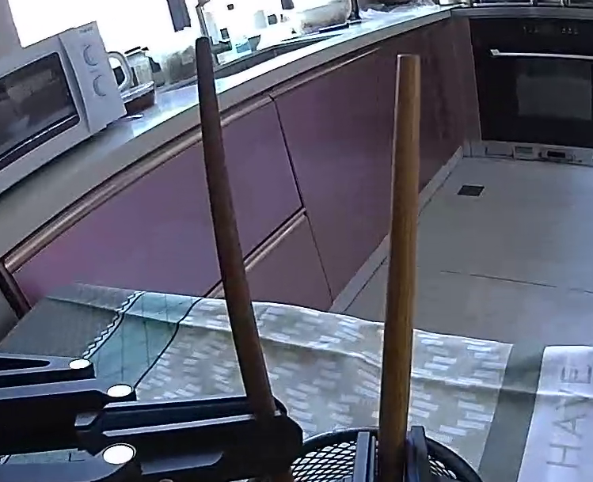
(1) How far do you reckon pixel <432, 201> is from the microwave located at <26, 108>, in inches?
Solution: About 64.8 in.
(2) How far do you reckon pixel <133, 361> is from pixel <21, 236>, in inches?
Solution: About 16.5 in.
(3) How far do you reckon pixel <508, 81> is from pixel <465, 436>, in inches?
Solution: About 86.1 in.
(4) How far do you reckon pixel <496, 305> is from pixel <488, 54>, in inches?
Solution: About 50.8 in.
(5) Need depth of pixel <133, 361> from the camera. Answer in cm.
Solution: Estimated at 39.4 cm.
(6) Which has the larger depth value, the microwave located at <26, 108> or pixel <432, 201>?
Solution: Pixel <432, 201> is the farther one.
